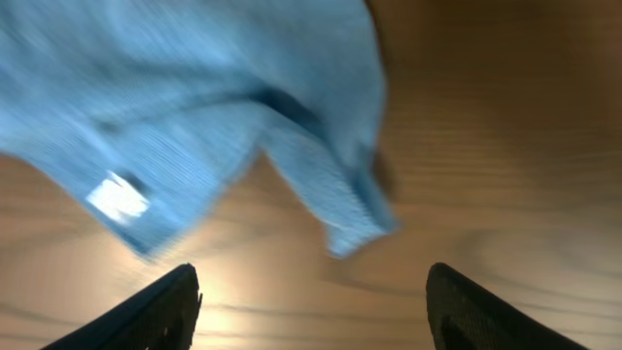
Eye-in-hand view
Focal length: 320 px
### Is the small white tag left or right of the fingertips from this viewpoint?
left

### Quick check: is the cloth at (156, 87) to the left of the end effector? (yes/no)
yes

### To get the cloth at (156, 87) to the small white tag, which way does it have to go in the frame: down or up?
down

